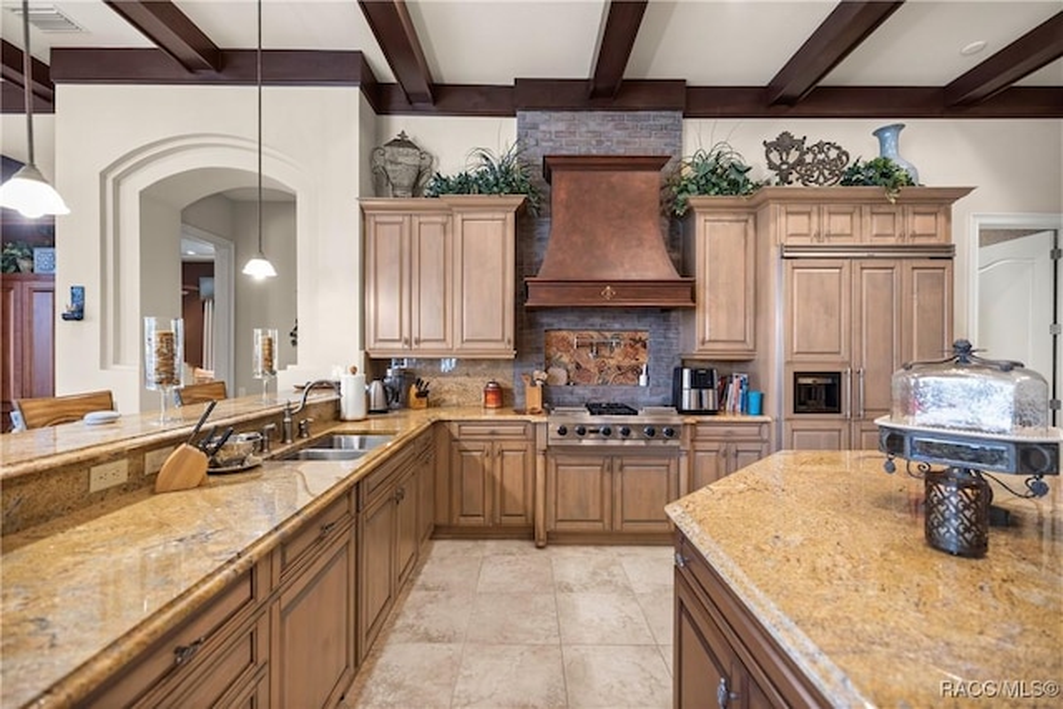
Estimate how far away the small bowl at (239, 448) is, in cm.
198.9
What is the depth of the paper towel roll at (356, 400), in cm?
341.8
